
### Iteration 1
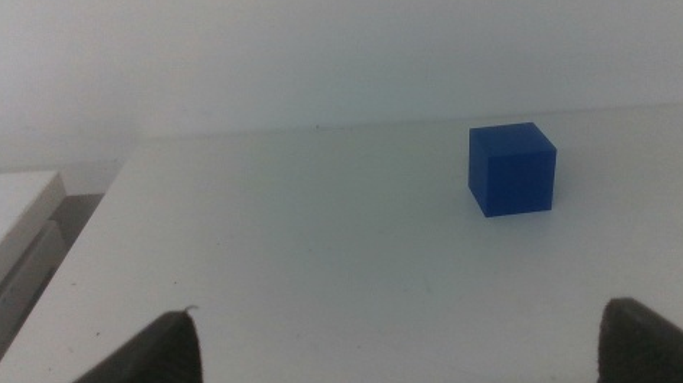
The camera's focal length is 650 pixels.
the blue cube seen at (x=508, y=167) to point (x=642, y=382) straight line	36.0 cm
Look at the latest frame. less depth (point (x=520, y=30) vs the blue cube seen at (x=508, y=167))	the blue cube seen at (x=508, y=167)

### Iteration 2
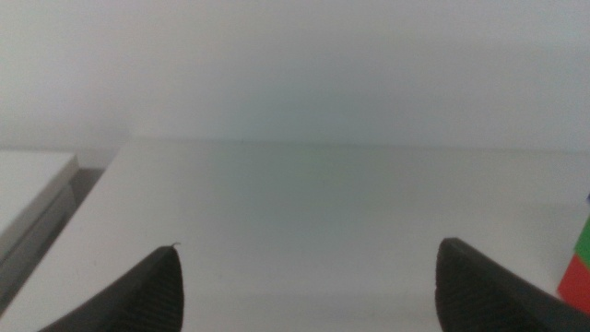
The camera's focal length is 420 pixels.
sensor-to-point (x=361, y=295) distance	37.7 cm
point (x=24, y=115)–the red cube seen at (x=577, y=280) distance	70.5 cm
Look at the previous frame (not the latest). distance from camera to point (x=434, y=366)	34.8 cm
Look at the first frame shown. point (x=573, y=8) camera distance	57.4 cm
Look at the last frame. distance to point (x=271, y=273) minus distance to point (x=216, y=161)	-18.6 cm
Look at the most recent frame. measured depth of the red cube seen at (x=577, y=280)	37.1 cm
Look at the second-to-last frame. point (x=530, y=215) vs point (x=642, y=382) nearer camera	point (x=642, y=382)
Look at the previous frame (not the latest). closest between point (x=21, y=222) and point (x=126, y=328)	point (x=126, y=328)
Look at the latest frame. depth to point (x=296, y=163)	58.9 cm
